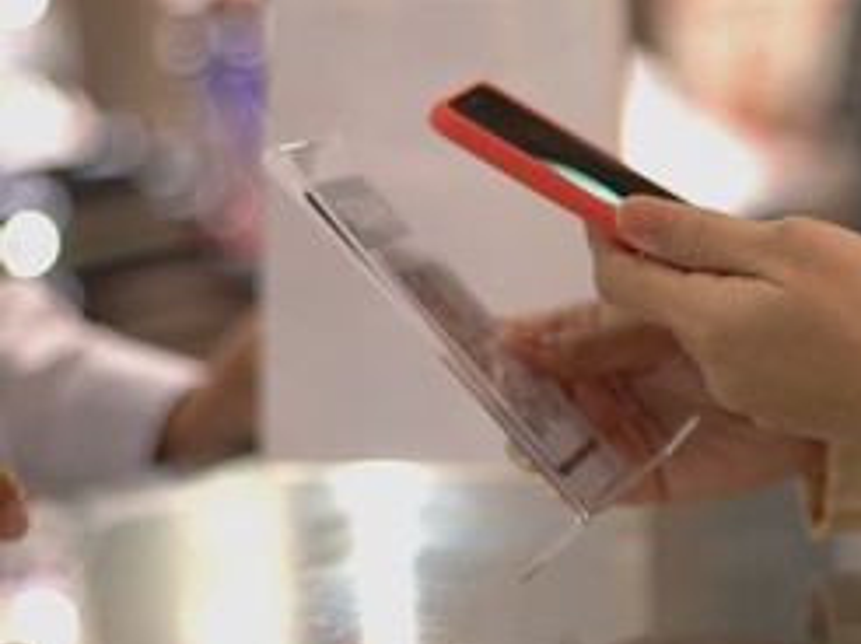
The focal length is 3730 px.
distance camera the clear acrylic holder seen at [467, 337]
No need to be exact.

Around 147cm.

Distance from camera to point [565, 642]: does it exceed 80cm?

yes

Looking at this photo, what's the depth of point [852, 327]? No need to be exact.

Somewhere near 134cm.

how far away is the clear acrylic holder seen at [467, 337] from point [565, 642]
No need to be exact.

13cm or so.

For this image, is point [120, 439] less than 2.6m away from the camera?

yes

